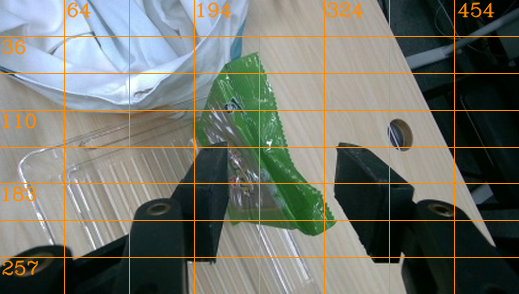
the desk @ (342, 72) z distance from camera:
15.0 inches
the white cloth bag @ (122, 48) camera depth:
10.4 inches
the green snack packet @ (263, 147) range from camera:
6.3 inches
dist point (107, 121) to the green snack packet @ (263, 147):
7.4 inches
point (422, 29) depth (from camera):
56.3 inches
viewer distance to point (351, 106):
14.8 inches
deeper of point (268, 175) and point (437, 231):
point (268, 175)
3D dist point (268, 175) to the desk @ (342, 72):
10.9 inches
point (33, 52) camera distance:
9.3 inches
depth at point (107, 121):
10.5 inches
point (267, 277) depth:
11.4 inches
